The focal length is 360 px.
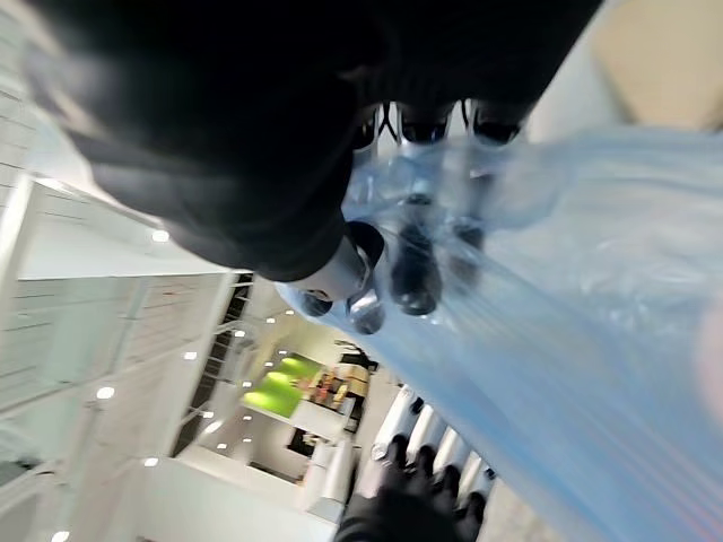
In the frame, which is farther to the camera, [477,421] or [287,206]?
[477,421]

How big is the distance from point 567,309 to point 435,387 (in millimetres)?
80

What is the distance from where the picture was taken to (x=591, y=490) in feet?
0.55

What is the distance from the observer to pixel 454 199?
17.1 cm

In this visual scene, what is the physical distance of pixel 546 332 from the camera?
0.472 feet

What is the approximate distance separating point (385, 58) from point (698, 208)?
0.15m

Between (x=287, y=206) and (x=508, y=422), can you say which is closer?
(x=287, y=206)

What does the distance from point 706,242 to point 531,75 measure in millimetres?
113

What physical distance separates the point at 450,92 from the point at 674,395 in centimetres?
13.2

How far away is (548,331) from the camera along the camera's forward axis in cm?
14.4

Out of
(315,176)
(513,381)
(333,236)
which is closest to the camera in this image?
(315,176)

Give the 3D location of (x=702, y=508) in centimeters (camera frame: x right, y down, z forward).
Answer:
(15.2, 9.4, 14.6)

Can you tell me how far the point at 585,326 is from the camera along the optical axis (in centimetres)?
13.9

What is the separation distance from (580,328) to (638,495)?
0.09 m

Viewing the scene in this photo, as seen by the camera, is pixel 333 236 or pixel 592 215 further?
pixel 592 215

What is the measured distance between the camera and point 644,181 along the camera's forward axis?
0.15m

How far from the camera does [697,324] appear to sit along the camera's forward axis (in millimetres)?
122

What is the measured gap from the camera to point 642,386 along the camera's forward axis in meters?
0.13

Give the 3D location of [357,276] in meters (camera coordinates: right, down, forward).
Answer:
(0.004, -0.004, 0.115)

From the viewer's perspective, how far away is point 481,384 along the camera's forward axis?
0.19 m

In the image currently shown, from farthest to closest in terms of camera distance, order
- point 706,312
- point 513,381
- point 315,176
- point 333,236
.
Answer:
1. point 513,381
2. point 706,312
3. point 333,236
4. point 315,176

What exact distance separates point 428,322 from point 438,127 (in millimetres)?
97

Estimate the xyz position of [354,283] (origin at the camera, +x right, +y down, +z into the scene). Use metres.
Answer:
(0.003, -0.001, 0.116)
